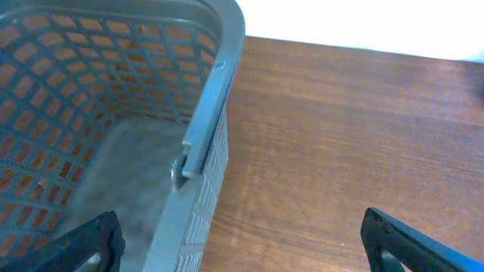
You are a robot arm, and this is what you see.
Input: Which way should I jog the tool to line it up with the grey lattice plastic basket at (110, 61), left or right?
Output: Left
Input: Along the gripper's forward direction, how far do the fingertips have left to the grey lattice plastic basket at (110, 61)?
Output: 28.0 cm
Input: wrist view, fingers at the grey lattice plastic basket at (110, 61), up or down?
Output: Up
